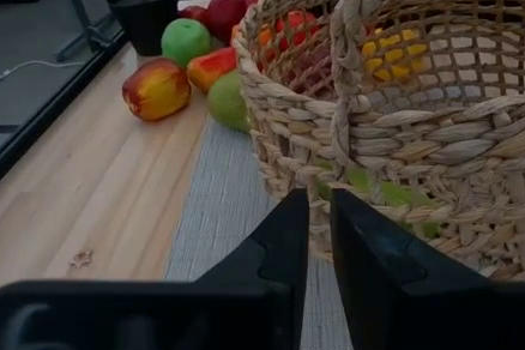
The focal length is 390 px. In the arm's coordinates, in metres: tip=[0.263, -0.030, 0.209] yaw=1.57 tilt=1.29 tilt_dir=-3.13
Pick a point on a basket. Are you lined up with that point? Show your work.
Basket: pixel (445, 98)
Where the gripper would land if lowered vertically: below the image
Offset right in the image ≈ 0.156 m
Offset up in the image ≈ 0.307 m
Image right, in the arm's axes = (cos(yaw), sin(yaw)) = (cos(1.57), sin(1.57)) = (0.001, 1.000)
Image up, in the arm's axes = (-sin(yaw), cos(yaw)) = (-1.000, 0.001)
Move = offset right × image right + offset up × image up = 0.156 × (0.001, 1.000) + 0.307 × (-1.000, 0.001) = (-0.307, 0.156) m
Goal = tip + move = (0.263, -0.030) + (-0.307, 0.156) = (-0.044, 0.126) m
Distance to move = √((-0.307)² + 0.156²) = 0.344 m
Lined up (within 0.02 m)? 0.344 ≥ 0.02, so no
